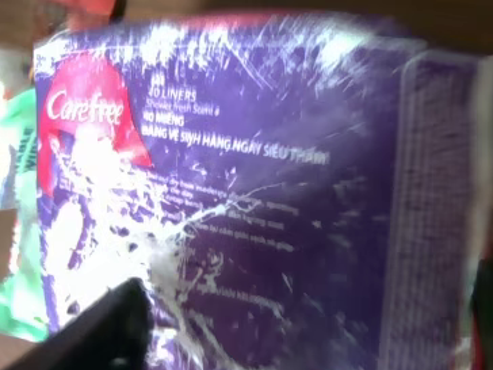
Question: Report the horizontal and vertical correction that brings the gripper in line with the purple liner pack. (in inches)
Answer: Left: 0.2 inches, then up: 1.5 inches.

Question: Give the lateral move that would center the gripper on the green packet. (in inches)
Answer: Left: 4.6 inches.

Question: How much more forward travel do the fingers need to be level with the green packet in inches?
Answer: ~2.3 inches.

